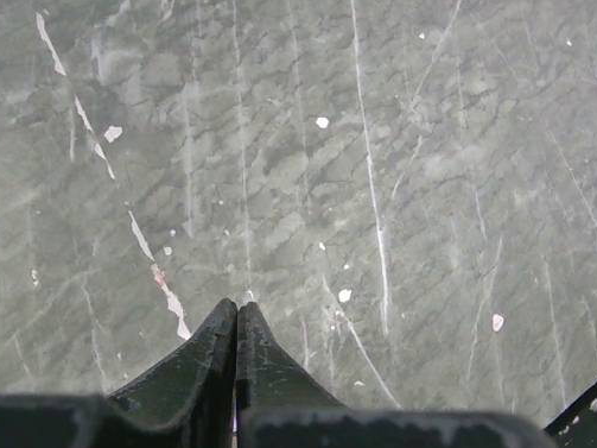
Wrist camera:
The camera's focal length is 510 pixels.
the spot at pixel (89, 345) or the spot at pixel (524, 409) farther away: The spot at pixel (524, 409)
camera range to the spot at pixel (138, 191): 23.5 cm
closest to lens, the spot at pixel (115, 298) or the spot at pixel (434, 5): The spot at pixel (115, 298)
